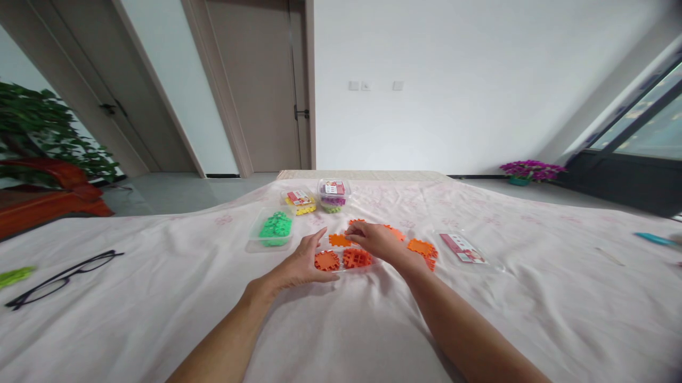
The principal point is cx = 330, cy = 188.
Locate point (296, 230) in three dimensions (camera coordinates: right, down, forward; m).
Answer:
(-0.101, 0.165, 0.494)

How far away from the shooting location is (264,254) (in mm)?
401

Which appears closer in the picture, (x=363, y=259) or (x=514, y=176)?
(x=363, y=259)

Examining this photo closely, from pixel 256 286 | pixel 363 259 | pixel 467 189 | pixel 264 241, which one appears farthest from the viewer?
pixel 467 189

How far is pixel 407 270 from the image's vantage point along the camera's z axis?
264 millimetres

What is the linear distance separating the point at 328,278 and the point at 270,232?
8.92 inches

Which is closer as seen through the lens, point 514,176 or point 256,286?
point 256,286

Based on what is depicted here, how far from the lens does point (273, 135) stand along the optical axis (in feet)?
6.226

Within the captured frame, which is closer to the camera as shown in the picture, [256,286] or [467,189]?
[256,286]

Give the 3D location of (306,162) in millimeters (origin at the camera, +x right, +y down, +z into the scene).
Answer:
(-308, -471, 2183)

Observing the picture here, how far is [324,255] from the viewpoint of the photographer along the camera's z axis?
390mm

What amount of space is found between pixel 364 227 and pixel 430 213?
394mm

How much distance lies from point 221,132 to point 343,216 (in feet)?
6.131

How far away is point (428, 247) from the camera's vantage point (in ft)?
1.415

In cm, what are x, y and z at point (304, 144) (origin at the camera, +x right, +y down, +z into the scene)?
(-30.9, -71.7, 202.8)

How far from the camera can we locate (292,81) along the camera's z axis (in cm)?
158.8

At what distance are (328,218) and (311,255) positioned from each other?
234mm

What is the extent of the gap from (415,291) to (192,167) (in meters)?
2.722

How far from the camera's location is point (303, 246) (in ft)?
1.136

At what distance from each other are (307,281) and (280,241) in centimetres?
17.5

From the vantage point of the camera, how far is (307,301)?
31.1 centimetres

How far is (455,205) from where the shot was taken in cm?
66.7

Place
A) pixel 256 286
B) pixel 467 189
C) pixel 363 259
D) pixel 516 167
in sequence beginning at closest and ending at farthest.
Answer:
pixel 256 286
pixel 363 259
pixel 467 189
pixel 516 167
